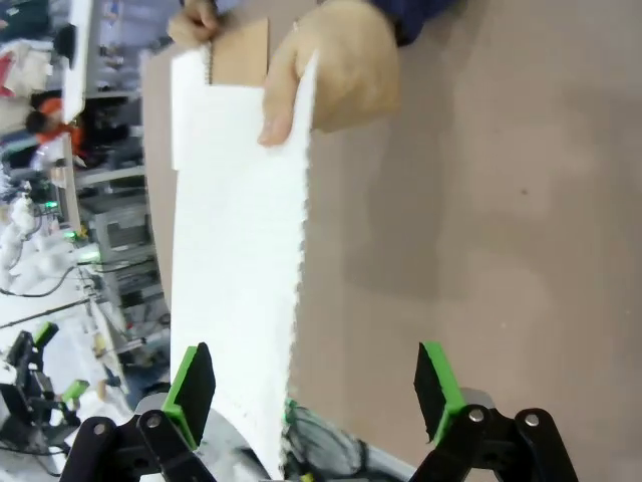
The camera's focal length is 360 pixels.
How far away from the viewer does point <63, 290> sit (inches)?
89.0 inches
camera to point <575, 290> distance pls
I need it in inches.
9.1 inches
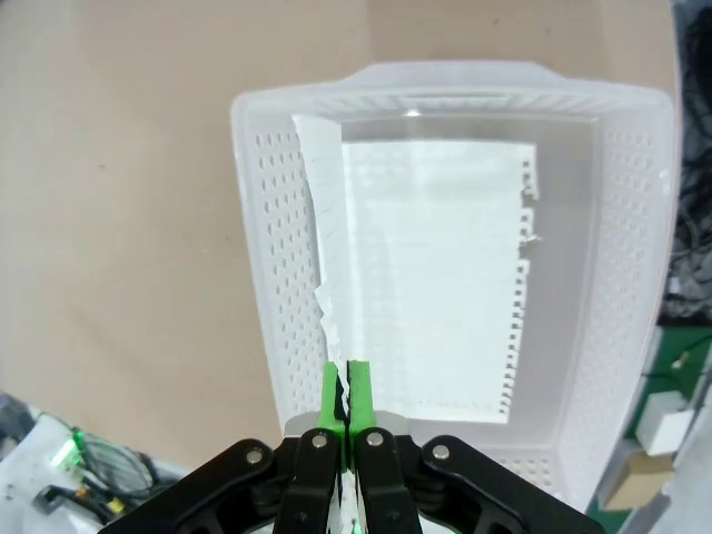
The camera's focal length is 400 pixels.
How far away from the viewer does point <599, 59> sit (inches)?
7.5 inches
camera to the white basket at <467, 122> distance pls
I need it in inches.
8.7 inches
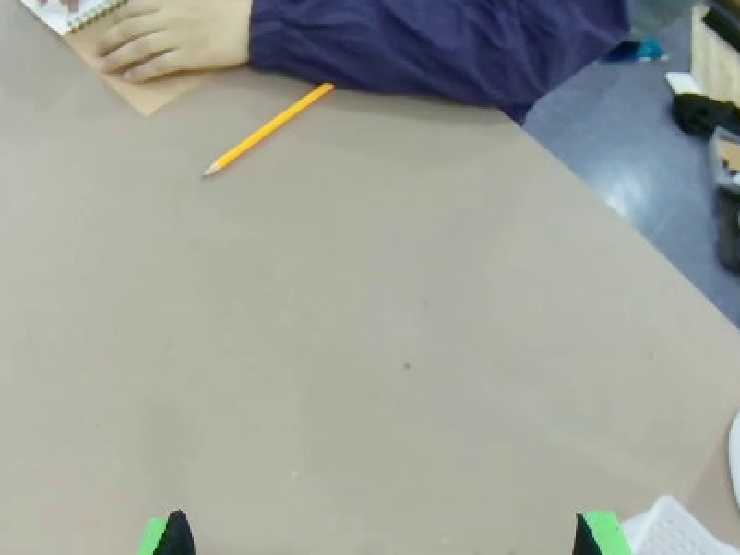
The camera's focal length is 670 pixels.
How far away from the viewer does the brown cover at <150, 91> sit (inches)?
21.3 inches
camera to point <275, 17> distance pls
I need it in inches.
20.9 inches
